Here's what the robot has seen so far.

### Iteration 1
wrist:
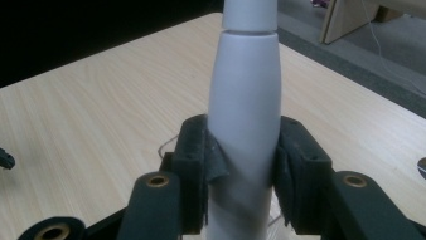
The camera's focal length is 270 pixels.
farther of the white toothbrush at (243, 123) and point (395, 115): Point (395, 115).

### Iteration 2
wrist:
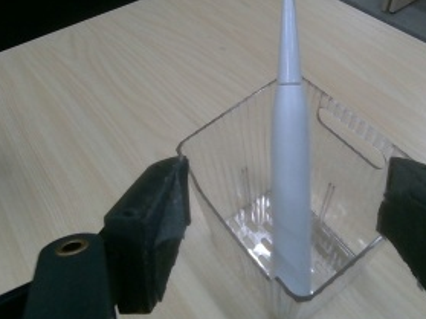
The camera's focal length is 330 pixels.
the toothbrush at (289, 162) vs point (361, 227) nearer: The toothbrush at (289, 162).
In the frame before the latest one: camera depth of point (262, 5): 7.8 cm.
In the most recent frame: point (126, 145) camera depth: 33.9 cm.
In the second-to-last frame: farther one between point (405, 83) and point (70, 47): Point (405, 83).
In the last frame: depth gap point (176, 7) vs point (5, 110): 10.2 cm.
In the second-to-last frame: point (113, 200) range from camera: 32.0 cm.
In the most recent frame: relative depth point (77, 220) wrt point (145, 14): -19.3 cm.
